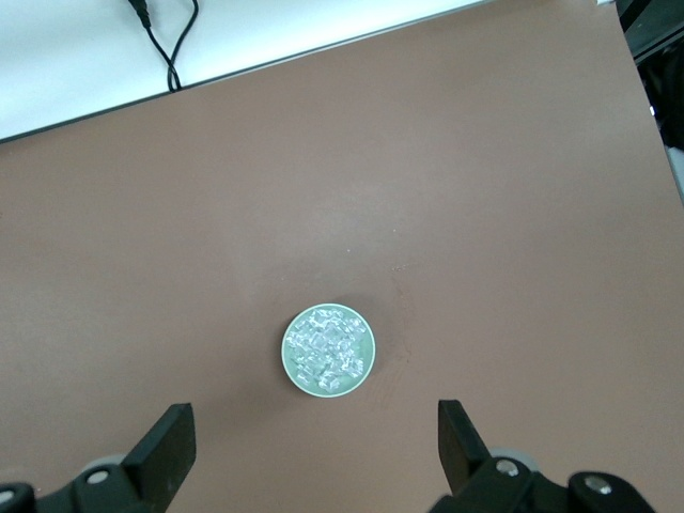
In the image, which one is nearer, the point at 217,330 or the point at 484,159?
the point at 217,330

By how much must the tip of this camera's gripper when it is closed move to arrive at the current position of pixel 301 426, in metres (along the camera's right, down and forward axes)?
(-0.055, 0.201, 0.473)

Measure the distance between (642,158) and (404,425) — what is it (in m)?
0.611

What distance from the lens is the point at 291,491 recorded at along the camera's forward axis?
63.3 centimetres

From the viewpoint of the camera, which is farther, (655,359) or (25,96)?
(655,359)

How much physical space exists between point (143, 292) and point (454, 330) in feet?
1.590

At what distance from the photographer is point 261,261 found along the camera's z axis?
2.082 feet

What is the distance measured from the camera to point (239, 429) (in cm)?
62.6

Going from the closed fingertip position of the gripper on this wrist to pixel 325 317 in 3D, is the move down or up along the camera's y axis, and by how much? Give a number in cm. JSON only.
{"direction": "down", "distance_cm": 2.7}

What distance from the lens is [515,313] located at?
2.223 ft

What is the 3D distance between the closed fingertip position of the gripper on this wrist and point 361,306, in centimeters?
48.8

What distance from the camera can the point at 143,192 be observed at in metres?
0.617

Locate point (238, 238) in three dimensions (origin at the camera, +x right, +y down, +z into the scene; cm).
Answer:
(-16.1, -3.0, 63.1)

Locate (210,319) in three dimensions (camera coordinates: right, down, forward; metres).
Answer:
(-0.203, 0.092, 0.624)

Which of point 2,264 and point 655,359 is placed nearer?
point 2,264

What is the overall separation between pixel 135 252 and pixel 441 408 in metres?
0.587

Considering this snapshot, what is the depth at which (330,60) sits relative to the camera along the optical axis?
2.139 feet

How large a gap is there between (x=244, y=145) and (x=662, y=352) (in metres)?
0.781

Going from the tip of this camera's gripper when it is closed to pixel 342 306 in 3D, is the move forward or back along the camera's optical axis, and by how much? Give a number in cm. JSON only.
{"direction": "forward", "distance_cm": 43.7}

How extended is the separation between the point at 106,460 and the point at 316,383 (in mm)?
333

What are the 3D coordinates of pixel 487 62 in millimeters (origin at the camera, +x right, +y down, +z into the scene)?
(238, -325, 681)

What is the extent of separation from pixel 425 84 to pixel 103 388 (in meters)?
0.683

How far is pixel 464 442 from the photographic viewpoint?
117mm

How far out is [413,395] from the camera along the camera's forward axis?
657mm

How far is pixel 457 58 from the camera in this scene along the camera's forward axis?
675mm
